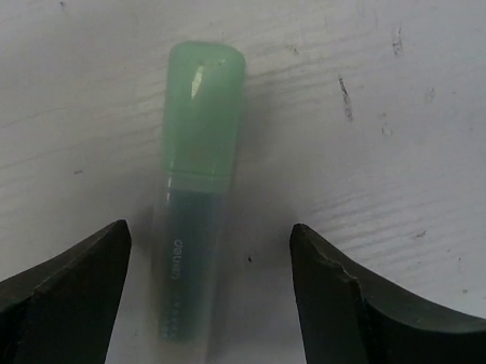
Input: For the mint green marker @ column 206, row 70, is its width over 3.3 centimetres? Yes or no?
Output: no
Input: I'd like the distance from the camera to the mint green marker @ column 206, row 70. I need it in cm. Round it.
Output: The mint green marker @ column 206, row 70 is at a depth of 14 centimetres.
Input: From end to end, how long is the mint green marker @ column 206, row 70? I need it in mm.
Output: Lengthwise, the mint green marker @ column 206, row 70 comes in at around 105 millimetres.
